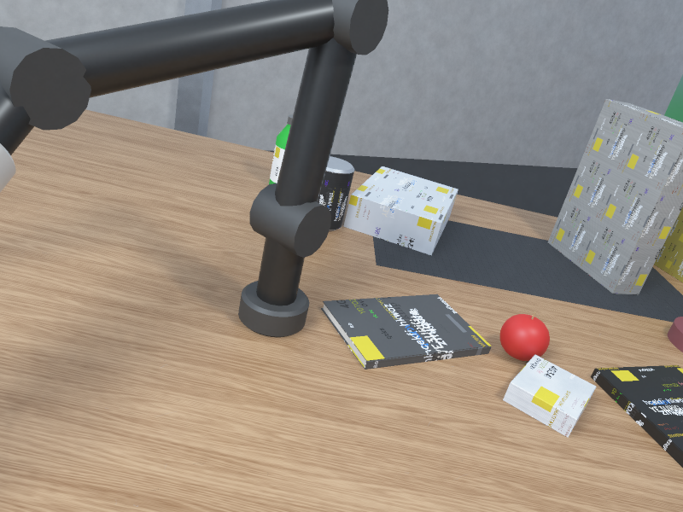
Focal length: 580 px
1. Is pixel [575, 500] nearer to the point the photo was taken from than the box @ [623, 197]?
A) Yes
B) No
A) Yes
2. Distance of the book @ [403, 330] from camera < 1m?
A) No
B) Yes
B) Yes
3. If I'm looking through this camera, how far away is pixel [315, 142]?
A) 1.94m
B) 1.07m
C) 0.59m
D) 3.51m
C) 0.59m
4. I want to know how far pixel [187, 189] is from the book @ [403, 330].
A) 1.03m
B) 0.71m
C) 0.34m
D) 0.49m
D) 0.49m
5. From the camera, how far is pixel [187, 189]?
A) 1.01m
B) 0.56m
A) 1.01m
